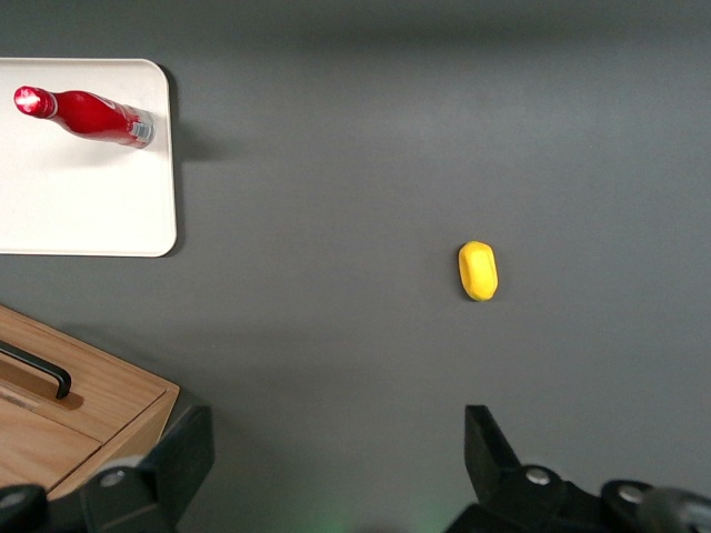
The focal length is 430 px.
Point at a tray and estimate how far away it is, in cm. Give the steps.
Location: (80, 197)
Edges: (87, 59), (87, 254)
Size in the image = 254 - 59 = 195 px
True size ≈ 27.0 cm
Distance = focal length × true size / size in the image = 430 × 27.0 / 195 = 59.5 cm
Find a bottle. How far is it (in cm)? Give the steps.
Location: (87, 116)
Edges: (77, 135), (91, 93)
Size in the image = √((91 - 77)² + (135 - 93)²) = 44 px
True size ≈ 4.8 cm
Distance = focal length × true size / size in the image = 430 × 4.8 / 44 = 46.9 cm
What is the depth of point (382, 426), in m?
0.66
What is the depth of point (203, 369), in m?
0.65
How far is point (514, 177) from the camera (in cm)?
58.7
